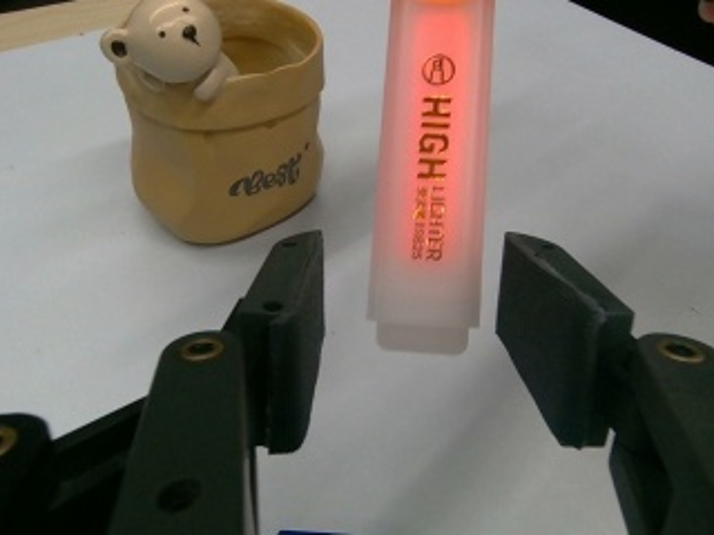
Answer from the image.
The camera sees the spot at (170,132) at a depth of 175 millimetres.
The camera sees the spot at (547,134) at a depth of 301 millimetres.
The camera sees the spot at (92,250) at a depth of 211 millimetres.
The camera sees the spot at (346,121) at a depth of 289 millimetres.
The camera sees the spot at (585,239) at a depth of 243 millimetres.
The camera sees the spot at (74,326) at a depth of 187 millimetres.
